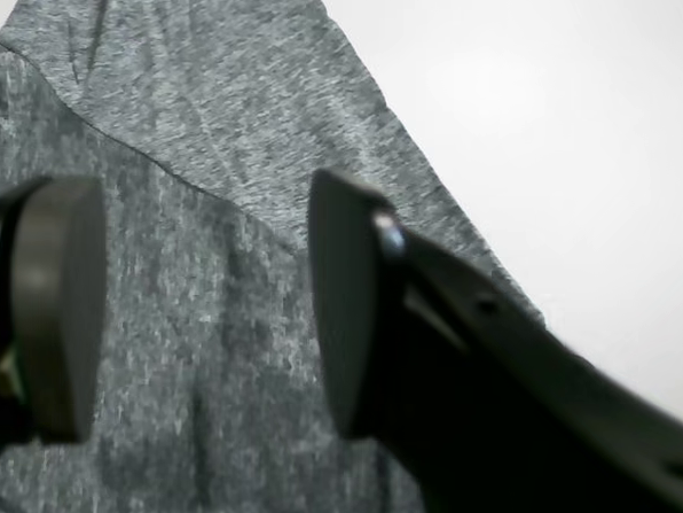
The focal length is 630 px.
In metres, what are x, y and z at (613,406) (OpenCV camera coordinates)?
(0.025, 0.014, 0.068)

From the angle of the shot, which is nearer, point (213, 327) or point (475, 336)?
point (475, 336)

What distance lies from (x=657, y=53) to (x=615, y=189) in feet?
0.238

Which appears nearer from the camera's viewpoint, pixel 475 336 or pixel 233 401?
pixel 475 336

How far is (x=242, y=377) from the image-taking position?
0.264 meters

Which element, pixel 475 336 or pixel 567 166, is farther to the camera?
pixel 567 166

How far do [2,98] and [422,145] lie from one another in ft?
0.700

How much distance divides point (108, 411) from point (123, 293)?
0.051 metres

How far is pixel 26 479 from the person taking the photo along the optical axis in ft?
0.784

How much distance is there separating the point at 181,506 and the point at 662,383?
194mm

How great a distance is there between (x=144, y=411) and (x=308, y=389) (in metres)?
0.069

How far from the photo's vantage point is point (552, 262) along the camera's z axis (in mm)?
289

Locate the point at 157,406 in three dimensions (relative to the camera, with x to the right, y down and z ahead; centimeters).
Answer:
(-7.7, 6.3, 25.7)

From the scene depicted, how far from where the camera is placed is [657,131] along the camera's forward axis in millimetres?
310

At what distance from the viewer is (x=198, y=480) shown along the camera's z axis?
252mm

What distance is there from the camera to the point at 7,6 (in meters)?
0.329

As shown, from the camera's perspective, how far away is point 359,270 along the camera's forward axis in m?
0.095

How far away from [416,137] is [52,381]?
0.794ft

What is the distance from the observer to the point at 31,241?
0.254 ft

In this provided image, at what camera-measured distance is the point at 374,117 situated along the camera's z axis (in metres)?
0.303

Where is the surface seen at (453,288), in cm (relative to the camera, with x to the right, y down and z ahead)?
(1.4, 0.4, 8.6)
